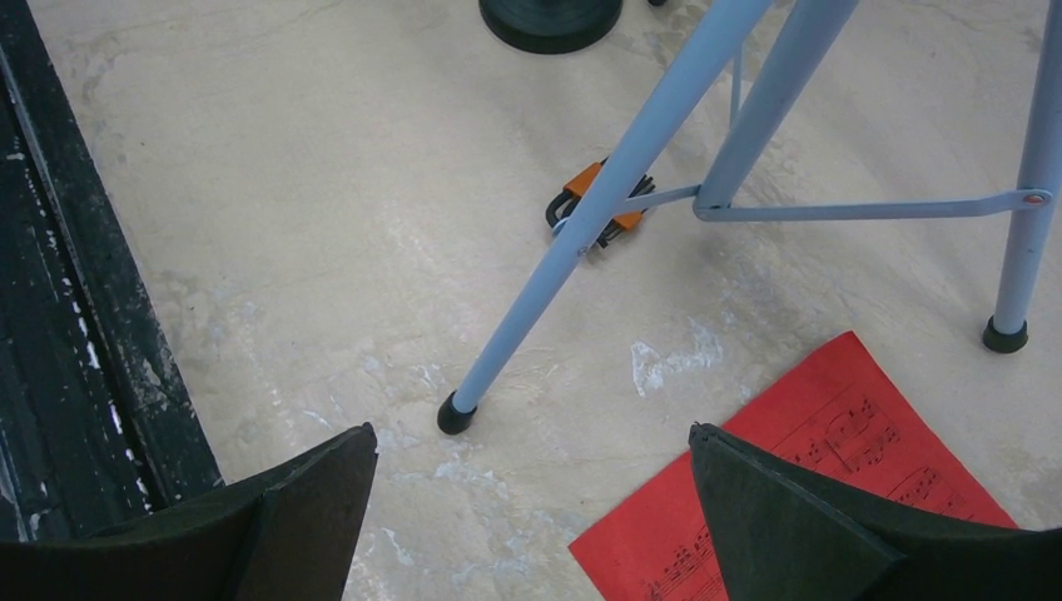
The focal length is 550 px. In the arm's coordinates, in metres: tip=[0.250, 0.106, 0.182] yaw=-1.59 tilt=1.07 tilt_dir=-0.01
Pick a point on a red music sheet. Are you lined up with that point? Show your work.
Red music sheet: pixel (834, 420)
Where the gripper would land, going straight down: (539, 471)
Error right in the picture ≈ 0.173 m
Error up in the picture ≈ 0.025 m
Picture right, in the arm's axes = (cos(yaw), sin(yaw)) = (cos(-1.59), sin(-1.59)) = (-0.019, -1.000)
Picture up, in the arm's axes = (-sin(yaw), cos(yaw)) = (1.000, -0.019)
Move = error right * picture right + error up * picture up = 0.173 * (-0.019, -1.000) + 0.025 * (1.000, -0.019) = (0.022, -0.173) m
Target = tip + move = (0.250, 0.106) + (0.022, -0.173) = (0.272, -0.067) m
Length of the move = sqrt(0.022^2 + (-0.173)^2) = 0.174 m
Lined up (within 0.02 m)? 0.174 >= 0.02, so no
